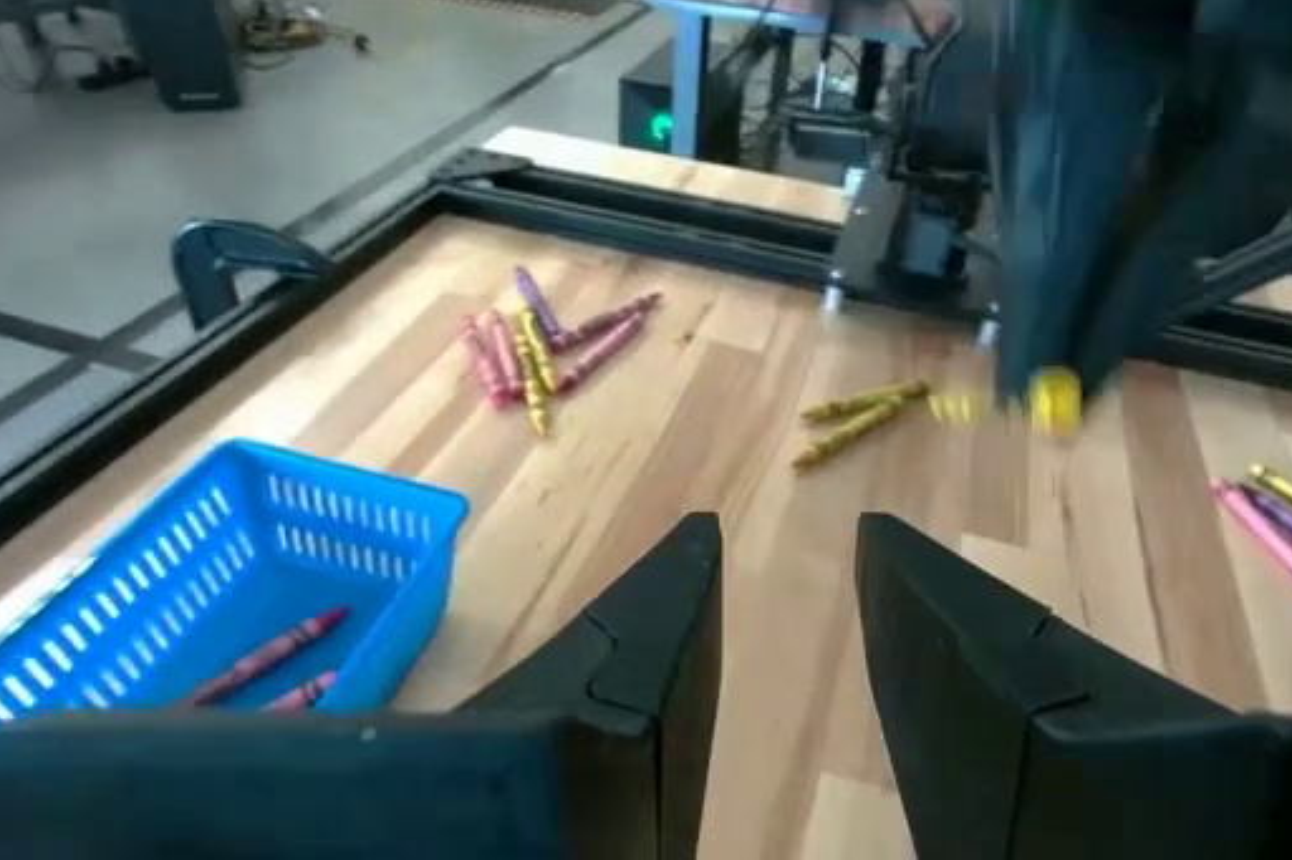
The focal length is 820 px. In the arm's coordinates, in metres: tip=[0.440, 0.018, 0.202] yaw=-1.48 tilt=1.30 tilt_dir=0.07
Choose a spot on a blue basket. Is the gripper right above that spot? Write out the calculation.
Blue basket: pixel (278, 535)
Going straight down, the gripper lands: below the image
Offset right in the image ~ -0.192 m
Offset up in the image ~ 0.178 m
Image right, in the arm's axes = (cos(yaw), sin(yaw)) = (cos(-1.48), sin(-1.48)) = (0.091, -0.996)
Image up, in the arm's axes = (-sin(yaw), cos(yaw)) = (0.996, 0.091)
Move = offset right * image right + offset up * image up = -0.192 * (0.091, -0.996) + 0.178 * (0.996, 0.091) = (0.160, 0.207) m
Goal = tip + move = (0.440, 0.018) + (0.160, 0.207) = (0.600, 0.225) m
Distance to move = sqrt(0.160**2 + 0.207**2) = 0.262 m
Lined up (within 0.02 m)? 0.262 >= 0.02, so no
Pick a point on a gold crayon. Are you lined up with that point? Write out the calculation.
Gold crayon: pixel (828, 409)
Going straight down, the gripper lands: below the image
Offset right in the image ~ 0.062 m
Offset up in the image ~ 0.306 m
Image right, in the arm's axes = (cos(yaw), sin(yaw)) = (cos(-1.48), sin(-1.48)) = (0.091, -0.996)
Image up, in the arm's axes = (-sin(yaw), cos(yaw)) = (0.996, 0.091)
Move = offset right * image right + offset up * image up = 0.062 * (0.091, -0.996) + 0.306 * (0.996, 0.091) = (0.310, -0.034) m
Goal = tip + move = (0.440, 0.018) + (0.310, -0.034) = (0.750, -0.016) m
Distance to move = sqrt(0.310**2 + (-0.034)**2) = 0.312 m
Lined up (within 0.02 m)? 0.312 >= 0.02, so no
